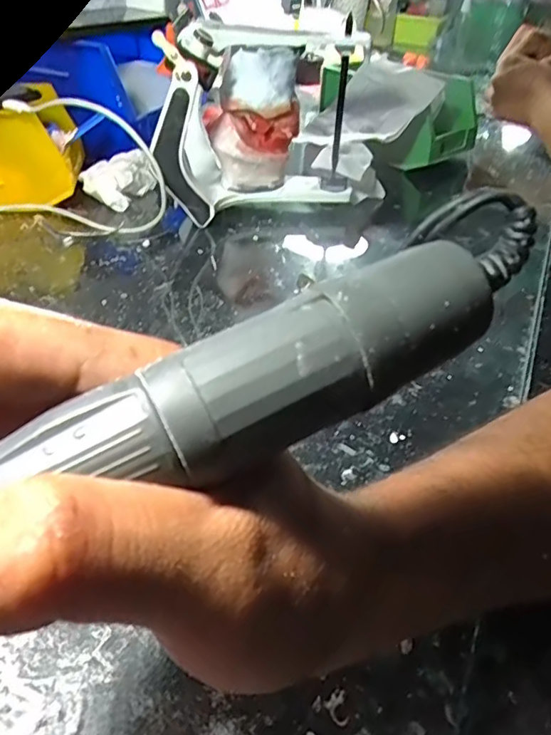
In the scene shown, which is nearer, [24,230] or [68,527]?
[68,527]

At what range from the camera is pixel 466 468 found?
0.598 ft

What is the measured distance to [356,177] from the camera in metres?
0.534

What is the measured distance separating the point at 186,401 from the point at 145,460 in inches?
0.49

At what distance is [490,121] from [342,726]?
0.930m

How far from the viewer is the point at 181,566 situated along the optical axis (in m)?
0.089

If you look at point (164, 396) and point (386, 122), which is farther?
point (386, 122)

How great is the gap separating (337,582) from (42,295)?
0.353 metres

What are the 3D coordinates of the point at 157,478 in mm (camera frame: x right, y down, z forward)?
(-21, 20, 97)

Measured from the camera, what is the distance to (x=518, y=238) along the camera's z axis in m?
0.128

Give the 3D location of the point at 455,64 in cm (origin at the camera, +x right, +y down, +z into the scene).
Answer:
(49.2, -82.5, 150.7)

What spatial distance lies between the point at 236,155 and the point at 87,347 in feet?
1.345

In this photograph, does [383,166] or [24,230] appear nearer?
[24,230]

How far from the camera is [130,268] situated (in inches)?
17.34

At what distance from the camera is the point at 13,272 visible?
16.83 inches

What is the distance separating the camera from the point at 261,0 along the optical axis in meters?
0.958

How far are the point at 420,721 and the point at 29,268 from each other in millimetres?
394

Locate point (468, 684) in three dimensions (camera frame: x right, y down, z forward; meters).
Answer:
(0.073, 0.119, 0.208)

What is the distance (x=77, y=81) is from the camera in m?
0.549

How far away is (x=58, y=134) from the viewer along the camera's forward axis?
1.690 feet

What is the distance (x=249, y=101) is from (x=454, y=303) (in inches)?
16.25

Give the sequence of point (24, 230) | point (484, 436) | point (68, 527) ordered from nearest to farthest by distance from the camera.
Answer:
1. point (68, 527)
2. point (484, 436)
3. point (24, 230)

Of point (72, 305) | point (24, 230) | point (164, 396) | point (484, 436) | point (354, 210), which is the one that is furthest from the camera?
point (354, 210)
